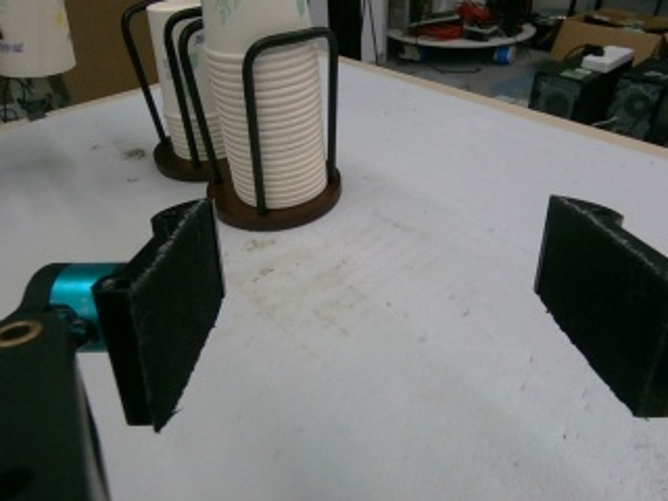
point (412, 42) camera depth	112.5 in.
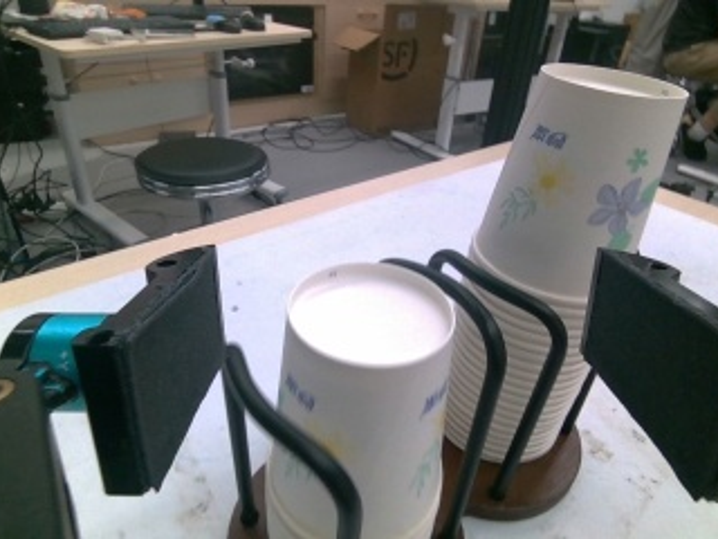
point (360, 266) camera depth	6.9 in.
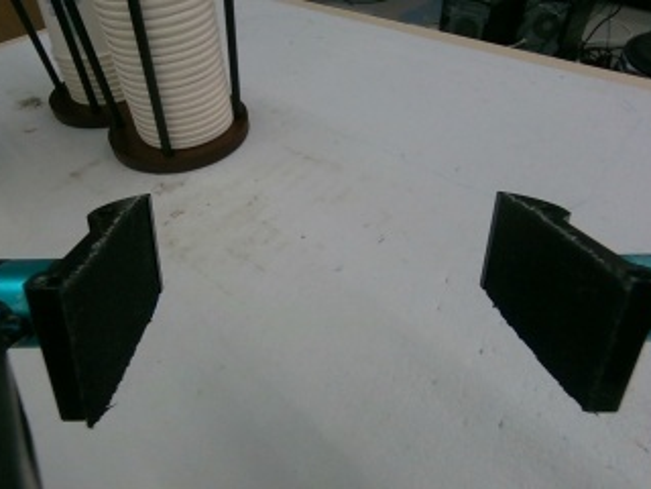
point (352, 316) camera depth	8.6 in.
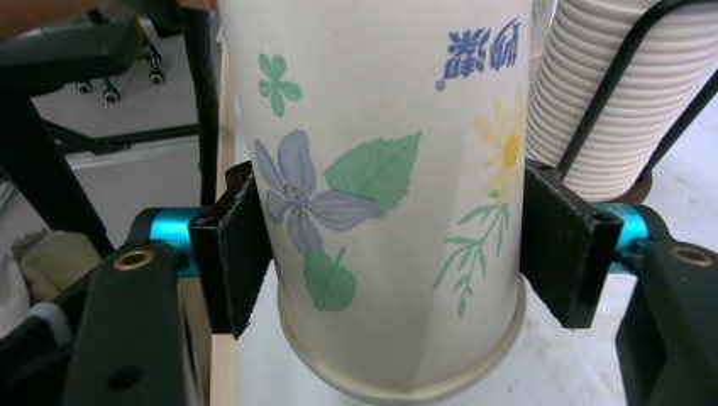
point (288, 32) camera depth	2.3 in.
